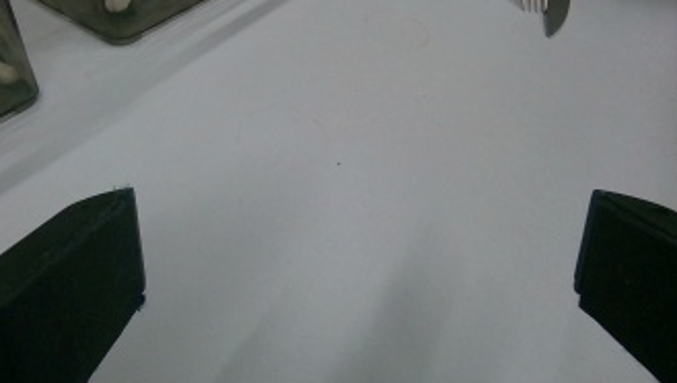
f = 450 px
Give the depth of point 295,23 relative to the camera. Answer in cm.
About 25.4 centimeters from the camera.
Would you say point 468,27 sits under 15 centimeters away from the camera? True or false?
false
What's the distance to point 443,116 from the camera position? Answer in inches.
I'd say 8.9 inches.
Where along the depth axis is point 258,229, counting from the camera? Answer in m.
That's 0.163 meters.
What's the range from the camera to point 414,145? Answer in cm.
Its depth is about 20.8 centimeters.
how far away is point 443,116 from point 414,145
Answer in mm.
approx 30 millimeters
